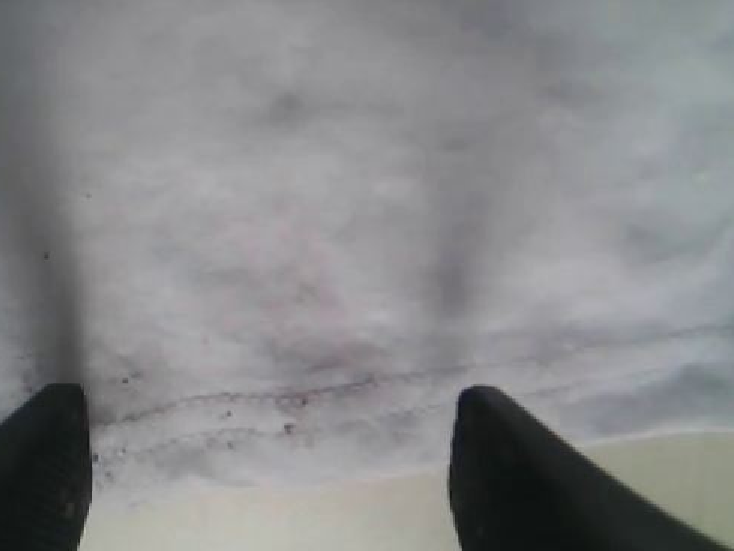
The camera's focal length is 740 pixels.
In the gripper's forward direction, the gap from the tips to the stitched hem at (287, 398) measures 0.020m.
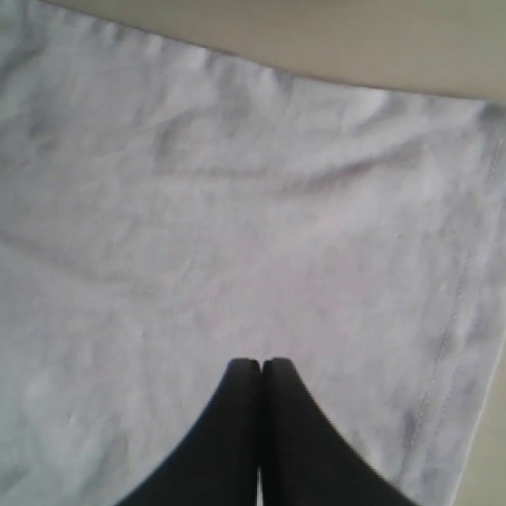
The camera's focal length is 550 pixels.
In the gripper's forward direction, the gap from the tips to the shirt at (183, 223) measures 0.118m.
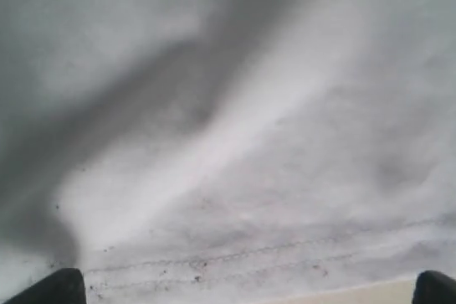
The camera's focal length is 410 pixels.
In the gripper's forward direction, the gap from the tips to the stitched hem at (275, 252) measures 0.030m.
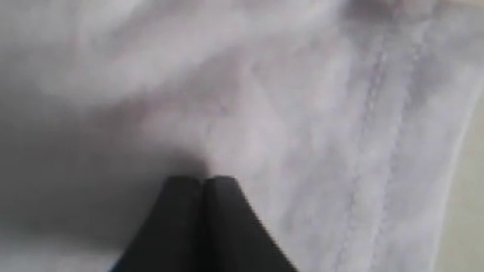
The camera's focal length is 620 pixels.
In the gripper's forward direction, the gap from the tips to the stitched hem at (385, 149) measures 0.011m.
